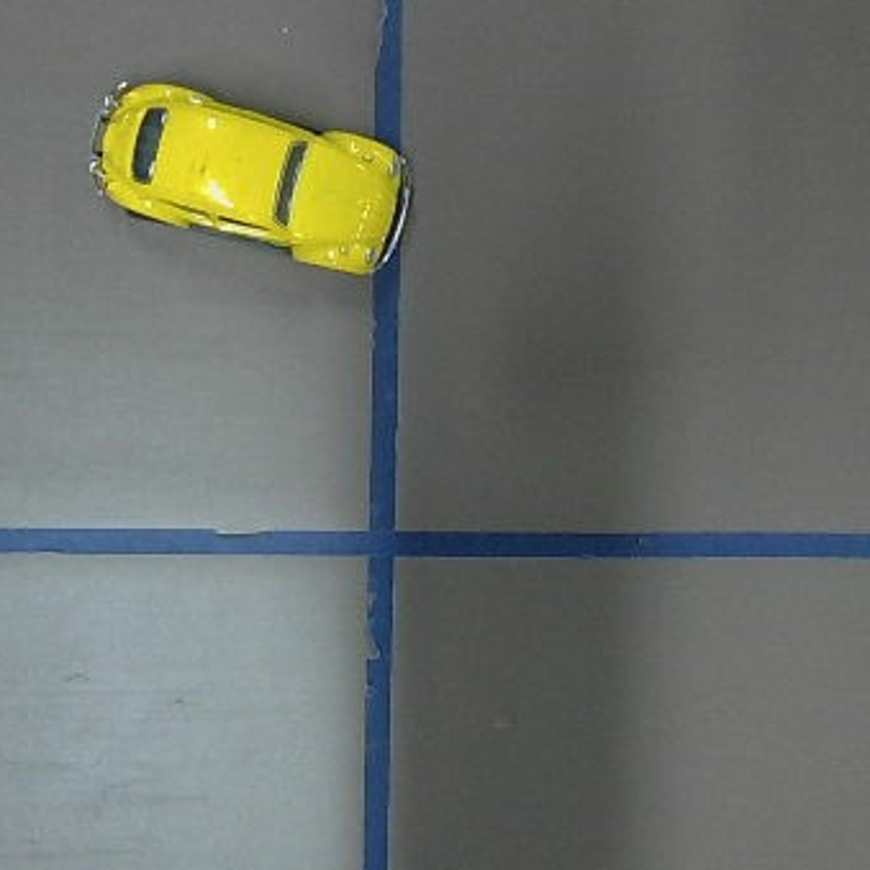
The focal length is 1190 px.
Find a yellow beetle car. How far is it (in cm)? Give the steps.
Location: (191, 162)
Edge pixels: (96, 134), (403, 218)
Size in the image = √((403 - 96)² + (218 - 134)²) = 318 px
True size ≈ 11.3 cm
Depth = focal length × true size / size in the image = 1190 × 11.3 / 318 = 42.3 cm
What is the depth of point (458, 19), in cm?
43.3
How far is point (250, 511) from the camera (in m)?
0.46
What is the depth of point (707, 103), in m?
0.44
